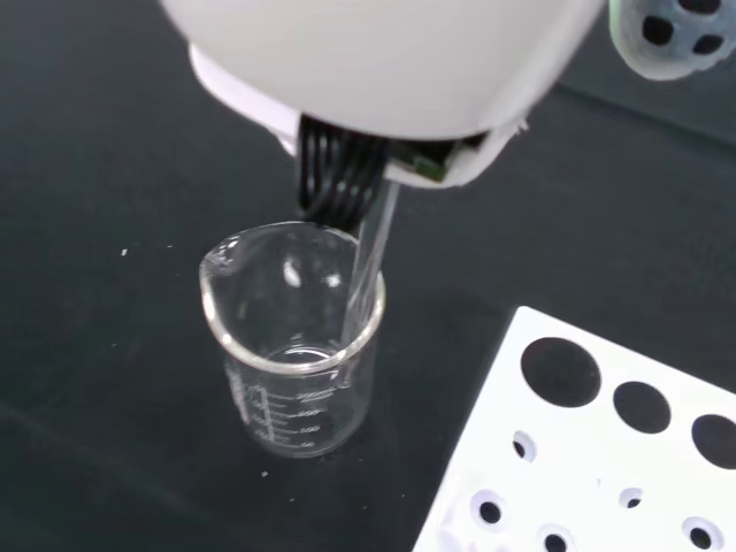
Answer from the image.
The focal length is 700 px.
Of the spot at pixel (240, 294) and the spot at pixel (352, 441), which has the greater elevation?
the spot at pixel (240, 294)

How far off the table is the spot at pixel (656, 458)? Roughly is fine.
0.09 m

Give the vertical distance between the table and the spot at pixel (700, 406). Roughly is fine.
0.08 m

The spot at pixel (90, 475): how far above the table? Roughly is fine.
0.00 m

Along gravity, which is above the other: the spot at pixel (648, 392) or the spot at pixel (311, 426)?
the spot at pixel (648, 392)

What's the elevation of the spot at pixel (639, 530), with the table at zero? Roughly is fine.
0.09 m

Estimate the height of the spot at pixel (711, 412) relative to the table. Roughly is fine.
0.08 m

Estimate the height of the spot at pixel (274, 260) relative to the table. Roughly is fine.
0.08 m

